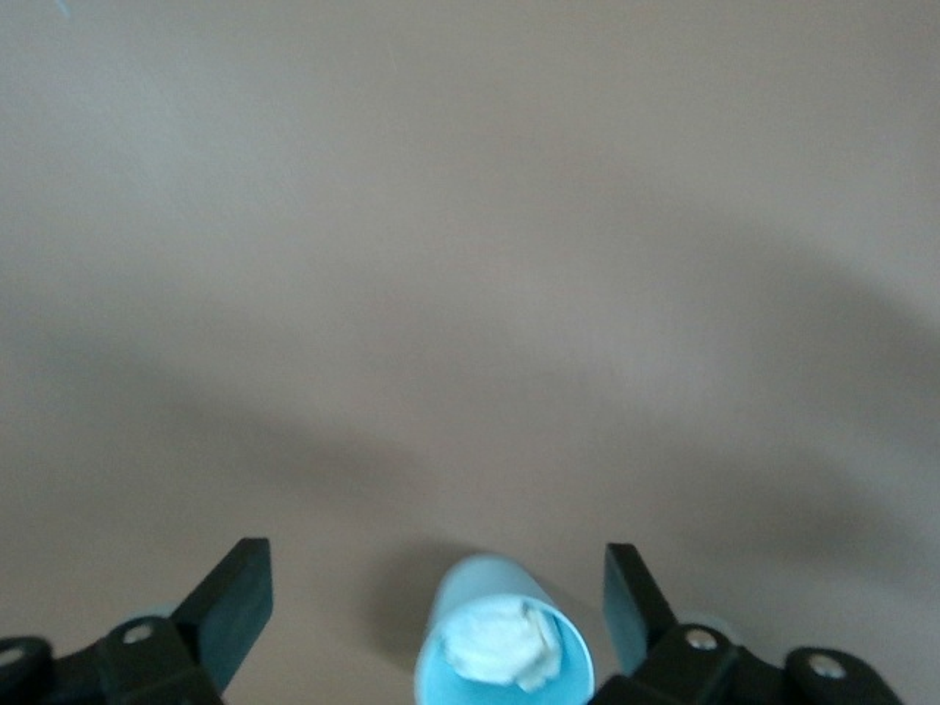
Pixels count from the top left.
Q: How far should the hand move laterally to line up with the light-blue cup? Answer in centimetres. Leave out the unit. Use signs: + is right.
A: 1.6
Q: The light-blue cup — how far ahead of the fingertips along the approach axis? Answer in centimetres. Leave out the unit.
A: 12.8
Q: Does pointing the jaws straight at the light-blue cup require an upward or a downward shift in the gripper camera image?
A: down
